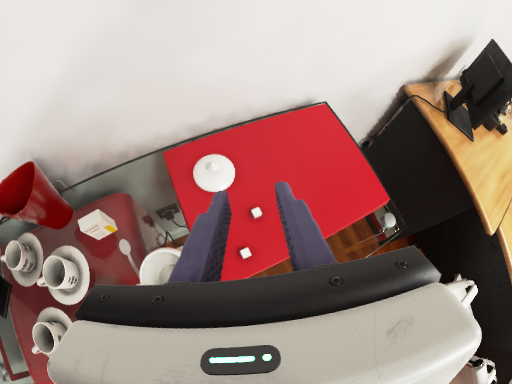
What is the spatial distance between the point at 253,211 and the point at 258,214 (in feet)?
0.04

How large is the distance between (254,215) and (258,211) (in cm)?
1.1

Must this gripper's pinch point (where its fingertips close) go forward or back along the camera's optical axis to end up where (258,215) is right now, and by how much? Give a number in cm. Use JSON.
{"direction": "forward", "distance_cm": 22.6}

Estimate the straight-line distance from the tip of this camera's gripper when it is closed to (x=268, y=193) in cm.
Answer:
26.0

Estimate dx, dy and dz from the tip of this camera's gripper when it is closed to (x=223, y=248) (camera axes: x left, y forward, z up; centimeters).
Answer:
(1.8, -5.7, -3.1)

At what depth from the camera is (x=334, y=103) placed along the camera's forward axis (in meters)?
0.71

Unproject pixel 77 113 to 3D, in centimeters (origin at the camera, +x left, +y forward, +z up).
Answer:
(31.4, 32.4, 13.8)

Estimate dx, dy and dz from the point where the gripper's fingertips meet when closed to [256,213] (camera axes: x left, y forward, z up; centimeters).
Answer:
(-0.4, 22.7, -3.3)

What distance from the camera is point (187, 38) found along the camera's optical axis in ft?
1.04

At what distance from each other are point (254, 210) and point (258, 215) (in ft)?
0.04

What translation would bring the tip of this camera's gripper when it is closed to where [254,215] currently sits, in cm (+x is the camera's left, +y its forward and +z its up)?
(0.0, 22.5, -3.6)

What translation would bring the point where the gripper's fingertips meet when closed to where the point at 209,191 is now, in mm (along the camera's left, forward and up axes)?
(86, 244, 7)

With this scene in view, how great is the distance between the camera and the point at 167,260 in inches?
14.79

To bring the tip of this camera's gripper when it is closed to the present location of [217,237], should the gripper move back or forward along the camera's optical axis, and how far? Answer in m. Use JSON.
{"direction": "back", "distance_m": 0.069}

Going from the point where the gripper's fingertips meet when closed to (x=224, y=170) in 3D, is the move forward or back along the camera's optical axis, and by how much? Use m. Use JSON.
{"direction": "forward", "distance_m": 0.252}

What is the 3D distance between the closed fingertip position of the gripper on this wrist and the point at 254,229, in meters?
0.23

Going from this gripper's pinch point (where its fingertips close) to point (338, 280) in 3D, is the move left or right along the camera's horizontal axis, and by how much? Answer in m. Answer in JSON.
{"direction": "right", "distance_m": 0.028}

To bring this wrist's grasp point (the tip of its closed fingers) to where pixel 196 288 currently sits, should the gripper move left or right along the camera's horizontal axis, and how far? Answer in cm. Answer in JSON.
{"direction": "left", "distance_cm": 1.7}

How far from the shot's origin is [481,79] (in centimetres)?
55.2

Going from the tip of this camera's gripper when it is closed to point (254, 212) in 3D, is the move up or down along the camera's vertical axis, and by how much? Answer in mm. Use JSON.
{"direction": "down", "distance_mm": 31}
